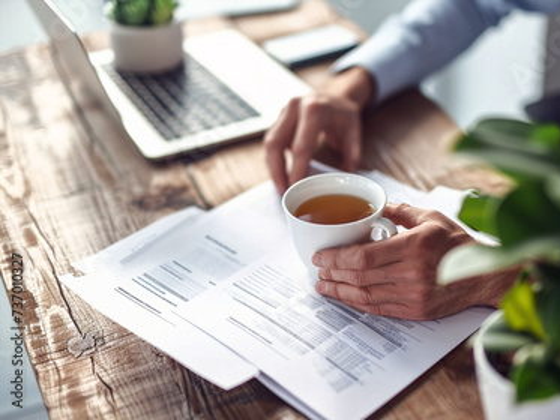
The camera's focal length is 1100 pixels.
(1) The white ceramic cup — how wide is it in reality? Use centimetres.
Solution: 8.4
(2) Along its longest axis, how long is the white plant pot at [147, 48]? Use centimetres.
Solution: 7.9
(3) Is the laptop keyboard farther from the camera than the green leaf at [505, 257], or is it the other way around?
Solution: laptop keyboard
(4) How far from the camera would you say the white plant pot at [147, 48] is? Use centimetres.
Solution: 124.9
